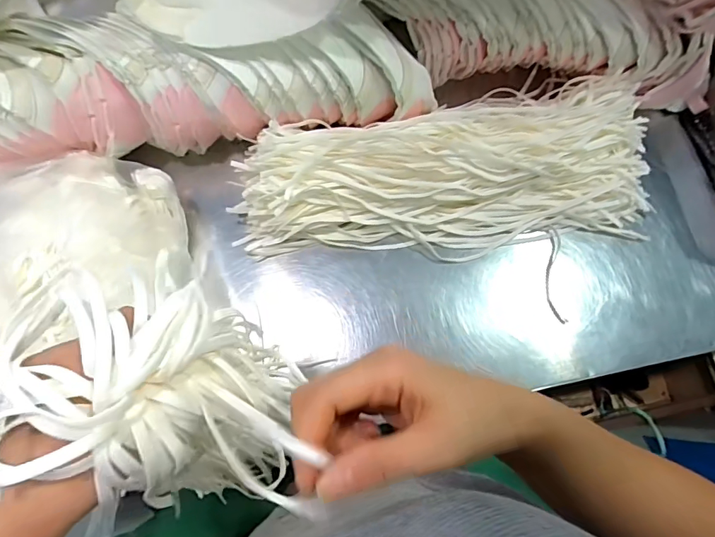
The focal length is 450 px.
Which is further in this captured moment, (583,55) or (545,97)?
(545,97)

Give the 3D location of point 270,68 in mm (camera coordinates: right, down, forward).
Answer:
(-91, -209, 474)

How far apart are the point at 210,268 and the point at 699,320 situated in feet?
1.91

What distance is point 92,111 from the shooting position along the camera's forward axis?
482 millimetres

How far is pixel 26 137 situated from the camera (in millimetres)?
469

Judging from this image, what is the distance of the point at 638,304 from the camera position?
0.54 meters

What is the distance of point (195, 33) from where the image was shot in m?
0.45

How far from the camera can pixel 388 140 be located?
1.656ft

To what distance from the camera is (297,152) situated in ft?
1.70

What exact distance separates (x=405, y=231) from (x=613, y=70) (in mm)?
318

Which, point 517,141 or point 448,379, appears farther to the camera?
point 517,141

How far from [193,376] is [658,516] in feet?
0.90

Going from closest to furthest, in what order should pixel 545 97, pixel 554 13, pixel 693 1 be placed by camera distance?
pixel 693 1 < pixel 554 13 < pixel 545 97

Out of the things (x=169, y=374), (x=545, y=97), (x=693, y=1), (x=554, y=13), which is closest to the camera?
(x=169, y=374)

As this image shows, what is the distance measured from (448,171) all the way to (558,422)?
0.33 meters

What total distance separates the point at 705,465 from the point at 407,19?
0.82 meters

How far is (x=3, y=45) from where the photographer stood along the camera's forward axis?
0.45 meters

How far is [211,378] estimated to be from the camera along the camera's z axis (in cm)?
24.3

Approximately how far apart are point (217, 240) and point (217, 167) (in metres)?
0.11

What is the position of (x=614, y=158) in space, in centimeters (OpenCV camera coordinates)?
(31.4, -13.4, 55.6)

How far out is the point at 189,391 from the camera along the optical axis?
232 mm

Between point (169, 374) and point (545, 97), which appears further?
point (545, 97)

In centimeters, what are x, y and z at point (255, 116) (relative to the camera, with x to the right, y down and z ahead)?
(-11.6, -17.3, 51.6)
